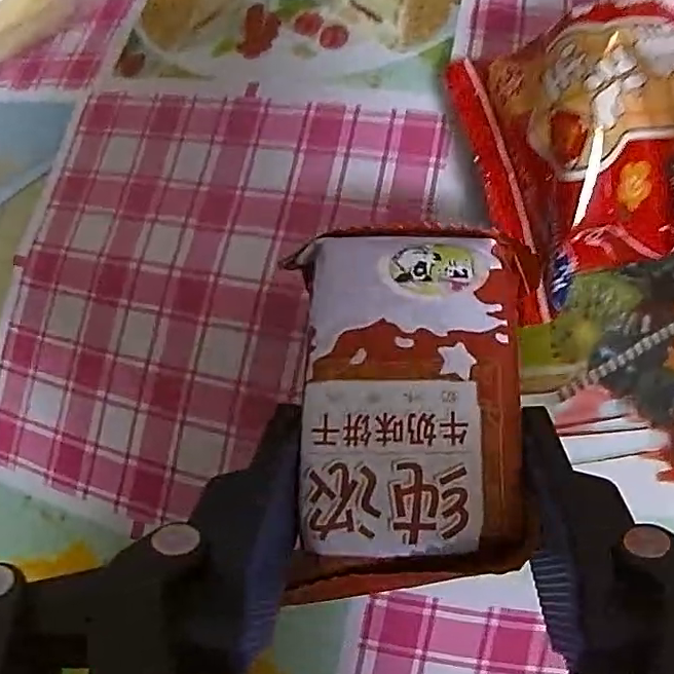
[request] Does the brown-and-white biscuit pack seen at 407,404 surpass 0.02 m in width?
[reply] yes
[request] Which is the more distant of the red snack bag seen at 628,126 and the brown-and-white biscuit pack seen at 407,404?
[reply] red snack bag
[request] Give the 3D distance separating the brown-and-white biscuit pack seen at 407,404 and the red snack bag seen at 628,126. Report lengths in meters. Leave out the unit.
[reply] 0.074
